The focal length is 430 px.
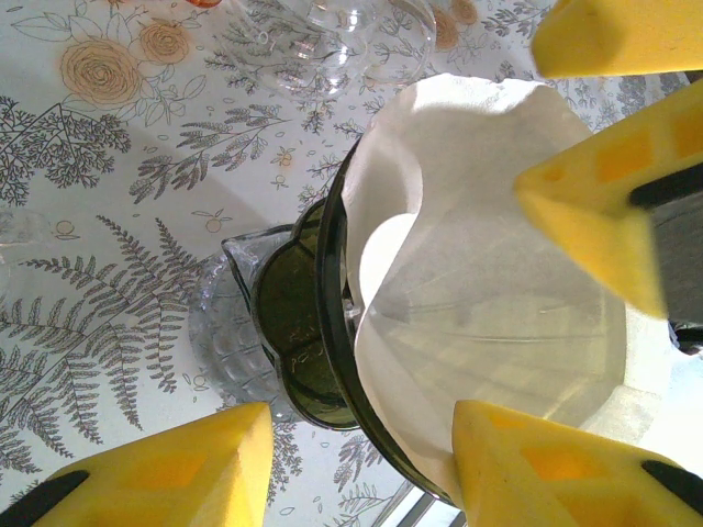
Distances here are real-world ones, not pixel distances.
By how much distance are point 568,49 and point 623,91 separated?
41.8 centimetres

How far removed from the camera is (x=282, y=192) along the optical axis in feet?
0.89

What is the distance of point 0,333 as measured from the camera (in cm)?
19.8

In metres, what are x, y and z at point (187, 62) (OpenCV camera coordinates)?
(-0.103, -0.124, 0.259)

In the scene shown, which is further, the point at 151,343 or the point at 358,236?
the point at 151,343

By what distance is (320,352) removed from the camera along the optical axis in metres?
0.16

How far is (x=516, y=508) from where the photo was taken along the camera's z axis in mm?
59

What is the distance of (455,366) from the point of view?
14.3 cm

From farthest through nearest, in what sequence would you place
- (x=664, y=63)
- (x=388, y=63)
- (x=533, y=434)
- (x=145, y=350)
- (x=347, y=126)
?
1. (x=388, y=63)
2. (x=347, y=126)
3. (x=145, y=350)
4. (x=664, y=63)
5. (x=533, y=434)

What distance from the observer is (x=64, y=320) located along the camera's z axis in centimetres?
21.0

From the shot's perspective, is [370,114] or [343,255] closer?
[343,255]

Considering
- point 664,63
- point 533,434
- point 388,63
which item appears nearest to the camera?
point 533,434

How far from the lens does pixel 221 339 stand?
0.787ft

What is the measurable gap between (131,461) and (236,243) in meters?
0.11

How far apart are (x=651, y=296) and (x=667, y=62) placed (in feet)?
0.29

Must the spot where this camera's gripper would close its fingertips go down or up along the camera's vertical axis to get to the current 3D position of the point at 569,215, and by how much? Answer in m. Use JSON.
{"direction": "up", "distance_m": 0.044}

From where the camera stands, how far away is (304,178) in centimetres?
28.0

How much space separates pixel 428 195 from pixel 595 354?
2.82 inches

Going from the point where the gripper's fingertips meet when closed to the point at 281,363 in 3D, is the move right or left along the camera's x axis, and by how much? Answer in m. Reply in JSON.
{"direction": "left", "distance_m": 0.028}

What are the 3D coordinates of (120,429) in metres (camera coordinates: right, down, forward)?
(-0.117, 0.083, 0.211)

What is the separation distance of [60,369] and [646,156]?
0.24m

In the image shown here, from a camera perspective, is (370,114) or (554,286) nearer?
(554,286)

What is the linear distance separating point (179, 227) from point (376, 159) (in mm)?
183

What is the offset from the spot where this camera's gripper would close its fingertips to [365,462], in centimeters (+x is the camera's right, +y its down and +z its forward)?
(0.4, 8.9, 17.0)

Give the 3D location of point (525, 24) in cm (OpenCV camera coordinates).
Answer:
(16.5, -23.2, 41.0)

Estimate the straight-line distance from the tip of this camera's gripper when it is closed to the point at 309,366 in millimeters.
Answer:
65

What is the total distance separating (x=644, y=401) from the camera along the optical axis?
0.412 feet
